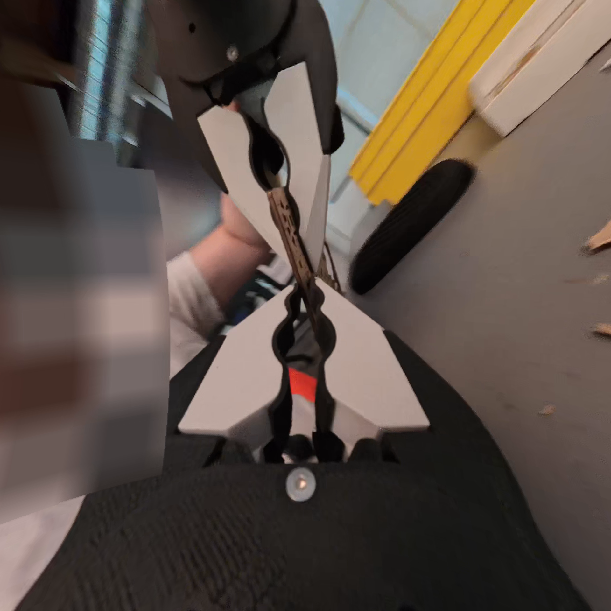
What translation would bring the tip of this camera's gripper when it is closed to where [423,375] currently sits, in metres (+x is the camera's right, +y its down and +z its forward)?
(0.037, 0.035, -0.075)

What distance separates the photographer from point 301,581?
0.039 m

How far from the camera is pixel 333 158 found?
2597 millimetres

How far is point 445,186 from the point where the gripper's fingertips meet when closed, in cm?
20.4

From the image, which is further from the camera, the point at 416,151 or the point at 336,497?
the point at 416,151

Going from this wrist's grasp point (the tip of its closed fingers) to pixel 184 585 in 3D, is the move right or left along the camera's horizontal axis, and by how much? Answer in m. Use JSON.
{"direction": "left", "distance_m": 0.017}

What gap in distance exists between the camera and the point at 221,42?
0.402ft

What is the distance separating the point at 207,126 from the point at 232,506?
166 millimetres

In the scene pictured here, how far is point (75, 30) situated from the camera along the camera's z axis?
2.100m

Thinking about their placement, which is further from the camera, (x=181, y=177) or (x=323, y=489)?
(x=181, y=177)

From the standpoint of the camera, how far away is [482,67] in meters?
0.330

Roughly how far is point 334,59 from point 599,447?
0.178 m

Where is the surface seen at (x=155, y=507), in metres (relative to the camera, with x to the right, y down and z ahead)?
(-0.027, 0.037, 0.047)

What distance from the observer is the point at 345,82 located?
7.552 feet

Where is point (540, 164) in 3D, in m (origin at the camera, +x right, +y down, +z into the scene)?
(0.161, -0.097, 0.176)

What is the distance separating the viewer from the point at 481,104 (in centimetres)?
26.5

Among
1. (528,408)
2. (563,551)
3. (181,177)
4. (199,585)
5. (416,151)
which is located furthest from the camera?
(181,177)

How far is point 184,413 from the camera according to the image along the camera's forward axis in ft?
0.222

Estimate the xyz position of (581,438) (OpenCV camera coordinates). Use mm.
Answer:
(89, 43, 82)

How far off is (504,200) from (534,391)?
5.95 inches

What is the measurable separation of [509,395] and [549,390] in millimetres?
14

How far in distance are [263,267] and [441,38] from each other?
664 mm

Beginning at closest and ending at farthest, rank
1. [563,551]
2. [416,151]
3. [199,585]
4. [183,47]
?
[199,585] → [563,551] → [183,47] → [416,151]

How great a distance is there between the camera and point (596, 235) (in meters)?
0.111

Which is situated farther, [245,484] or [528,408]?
[528,408]

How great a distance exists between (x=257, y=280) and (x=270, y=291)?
118mm

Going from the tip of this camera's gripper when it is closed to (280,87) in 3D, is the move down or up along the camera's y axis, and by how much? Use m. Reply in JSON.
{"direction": "up", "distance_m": 0.094}
